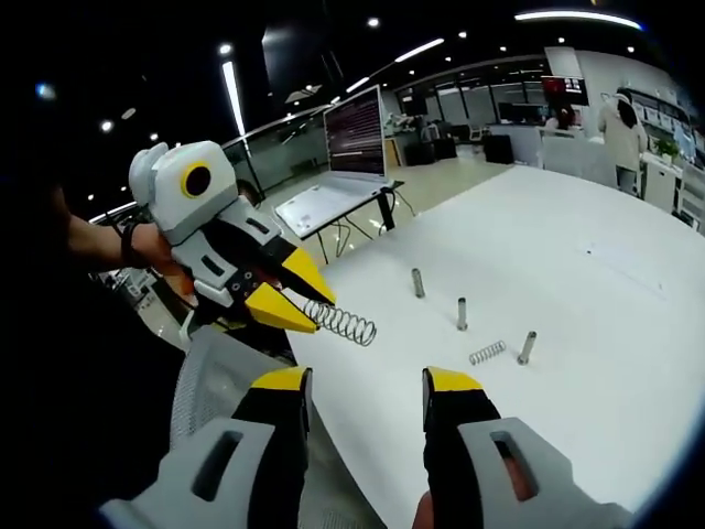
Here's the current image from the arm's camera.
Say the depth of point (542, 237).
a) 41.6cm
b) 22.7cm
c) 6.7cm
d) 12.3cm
a) 41.6cm

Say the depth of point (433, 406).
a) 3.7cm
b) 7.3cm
b) 7.3cm

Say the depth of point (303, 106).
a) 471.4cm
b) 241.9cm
a) 471.4cm

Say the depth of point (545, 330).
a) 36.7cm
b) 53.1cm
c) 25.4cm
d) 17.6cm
c) 25.4cm

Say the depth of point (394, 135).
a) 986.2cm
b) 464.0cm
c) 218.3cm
b) 464.0cm

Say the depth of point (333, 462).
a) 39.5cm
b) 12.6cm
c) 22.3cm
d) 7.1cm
c) 22.3cm

